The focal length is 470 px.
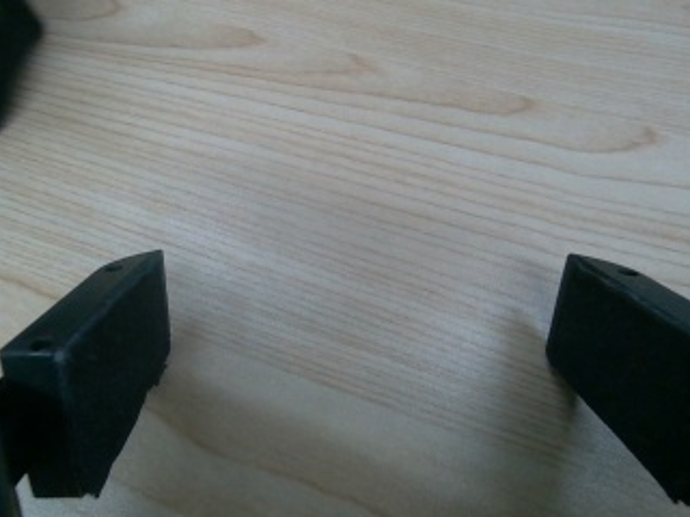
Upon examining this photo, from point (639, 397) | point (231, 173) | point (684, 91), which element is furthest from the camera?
point (684, 91)

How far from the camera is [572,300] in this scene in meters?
0.085

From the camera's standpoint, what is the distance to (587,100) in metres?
0.137

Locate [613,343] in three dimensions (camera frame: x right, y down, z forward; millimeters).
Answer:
(42, 13, 76)

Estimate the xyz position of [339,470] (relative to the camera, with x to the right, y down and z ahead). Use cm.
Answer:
(-0.1, 4.0, 8.9)

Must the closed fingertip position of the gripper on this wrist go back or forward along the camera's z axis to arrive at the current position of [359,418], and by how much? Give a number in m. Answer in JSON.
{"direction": "back", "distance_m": 0.019}

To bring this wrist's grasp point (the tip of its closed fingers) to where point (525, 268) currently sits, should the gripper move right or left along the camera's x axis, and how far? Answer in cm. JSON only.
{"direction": "right", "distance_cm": 4.1}

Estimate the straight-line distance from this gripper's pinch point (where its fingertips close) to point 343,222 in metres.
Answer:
0.015

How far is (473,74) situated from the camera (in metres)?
0.140

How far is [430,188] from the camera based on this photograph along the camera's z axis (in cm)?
12.0

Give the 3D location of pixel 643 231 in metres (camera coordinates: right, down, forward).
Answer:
(0.072, -0.007, 0.118)

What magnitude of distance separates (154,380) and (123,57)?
0.350 ft

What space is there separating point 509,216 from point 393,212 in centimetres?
2.9

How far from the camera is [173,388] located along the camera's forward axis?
94mm

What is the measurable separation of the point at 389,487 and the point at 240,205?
2.80 inches

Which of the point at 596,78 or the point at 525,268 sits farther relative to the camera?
the point at 596,78

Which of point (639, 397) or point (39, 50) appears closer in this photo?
point (639, 397)

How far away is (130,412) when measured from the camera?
70 millimetres

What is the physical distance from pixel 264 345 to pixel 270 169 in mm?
47

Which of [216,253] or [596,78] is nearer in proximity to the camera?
[216,253]

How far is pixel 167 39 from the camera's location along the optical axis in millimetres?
142

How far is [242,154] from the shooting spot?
12.3cm

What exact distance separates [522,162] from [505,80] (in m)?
0.030

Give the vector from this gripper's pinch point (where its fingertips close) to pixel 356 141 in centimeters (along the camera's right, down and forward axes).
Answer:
(0.2, -3.8, 1.4)

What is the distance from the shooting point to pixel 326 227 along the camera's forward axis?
0.114 m

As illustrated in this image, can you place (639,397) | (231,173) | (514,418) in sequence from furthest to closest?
(231,173) > (514,418) > (639,397)

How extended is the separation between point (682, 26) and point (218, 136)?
148 mm
